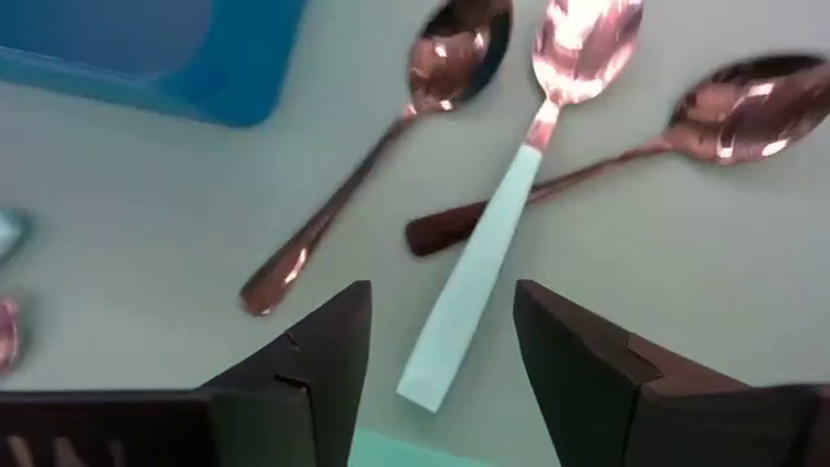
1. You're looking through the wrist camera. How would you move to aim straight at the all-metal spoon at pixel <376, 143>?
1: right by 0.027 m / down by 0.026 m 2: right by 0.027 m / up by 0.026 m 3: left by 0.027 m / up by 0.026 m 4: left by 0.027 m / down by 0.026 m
3
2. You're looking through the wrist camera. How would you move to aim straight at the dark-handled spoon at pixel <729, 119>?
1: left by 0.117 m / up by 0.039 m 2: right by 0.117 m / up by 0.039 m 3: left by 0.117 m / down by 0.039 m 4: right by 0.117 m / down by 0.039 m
2
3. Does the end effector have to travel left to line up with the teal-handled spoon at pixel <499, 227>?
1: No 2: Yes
1
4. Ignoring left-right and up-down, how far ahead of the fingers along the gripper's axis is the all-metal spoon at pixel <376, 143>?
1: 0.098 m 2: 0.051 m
1
